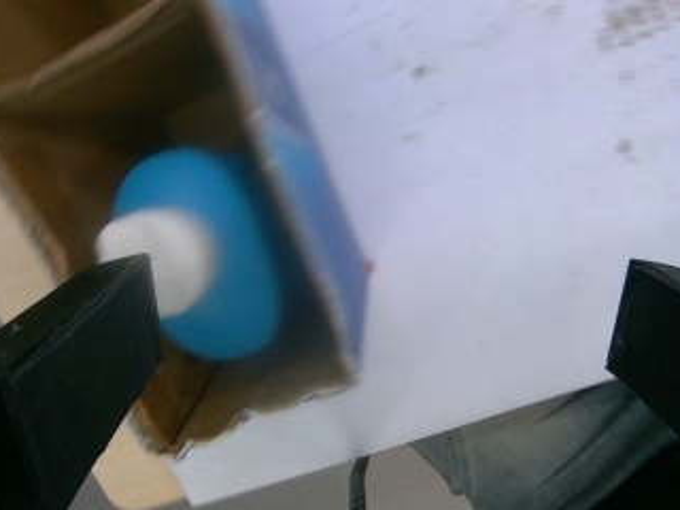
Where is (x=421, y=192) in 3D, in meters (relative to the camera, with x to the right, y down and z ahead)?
(0.056, -0.043, 0.317)

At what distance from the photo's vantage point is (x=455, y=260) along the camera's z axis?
1.068 ft

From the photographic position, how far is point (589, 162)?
30.5cm

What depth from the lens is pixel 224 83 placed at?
293 mm

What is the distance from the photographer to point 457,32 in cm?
29.3

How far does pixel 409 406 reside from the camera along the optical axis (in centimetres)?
35.4

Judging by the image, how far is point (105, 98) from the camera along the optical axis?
0.681ft

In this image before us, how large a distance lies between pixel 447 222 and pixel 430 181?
30 millimetres

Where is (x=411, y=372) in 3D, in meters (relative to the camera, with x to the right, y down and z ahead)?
(0.054, 0.089, 0.348)

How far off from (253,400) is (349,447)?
0.659 ft

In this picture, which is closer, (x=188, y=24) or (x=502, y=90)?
(x=188, y=24)

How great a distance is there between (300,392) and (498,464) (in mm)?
375

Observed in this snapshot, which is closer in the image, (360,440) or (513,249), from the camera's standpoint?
(513,249)

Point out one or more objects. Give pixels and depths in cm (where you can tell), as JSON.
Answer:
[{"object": "box", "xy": [309, 207]}, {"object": "bottle", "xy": [230, 279], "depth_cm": 16.1}]

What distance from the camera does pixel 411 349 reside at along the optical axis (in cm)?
34.3

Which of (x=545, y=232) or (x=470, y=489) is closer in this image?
(x=545, y=232)

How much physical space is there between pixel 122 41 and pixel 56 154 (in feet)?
0.220

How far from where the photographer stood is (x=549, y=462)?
0.468 m
